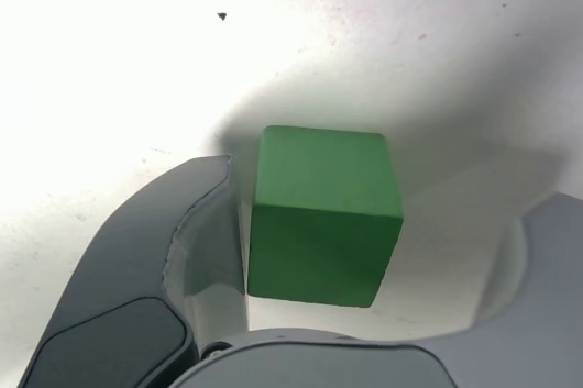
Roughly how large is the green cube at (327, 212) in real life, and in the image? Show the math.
Actual size ≈ 5.4 cm
Edges: (320, 303), (334, 130)
Size in pixels = √((334 - 320)² + (303 - 130)²) = 174 px
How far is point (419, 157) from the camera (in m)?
0.14
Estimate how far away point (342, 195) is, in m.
0.11
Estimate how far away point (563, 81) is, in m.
0.12
